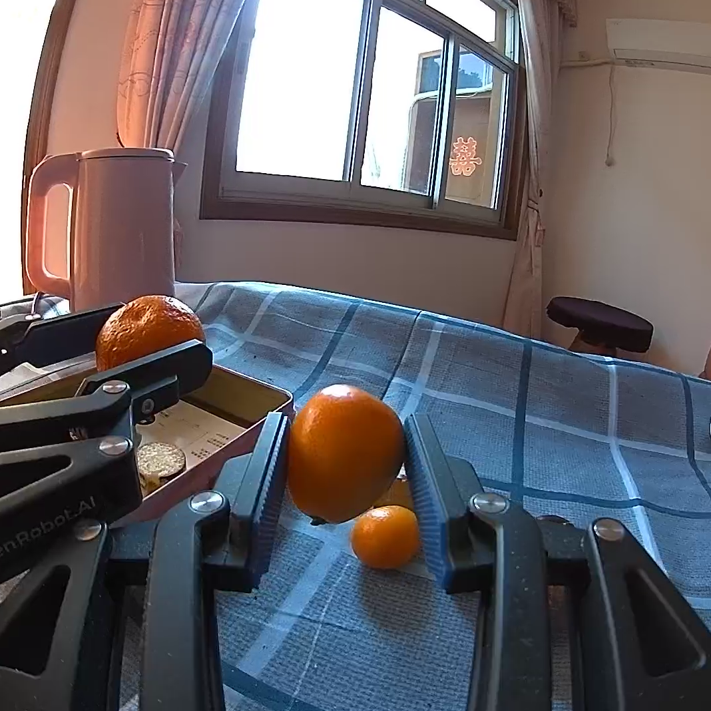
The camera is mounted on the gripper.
Question: Estimate the camera's range to the smooth round orange located at x=347, y=443. Answer in a sentence.
Answer: The image puts the smooth round orange located at x=347, y=443 at a depth of 10.2 cm.

Question: Width across the smooth round orange located at x=347, y=443, please. Answer in a sentence.
Answer: The physical width of the smooth round orange located at x=347, y=443 comes out to 3.1 cm.

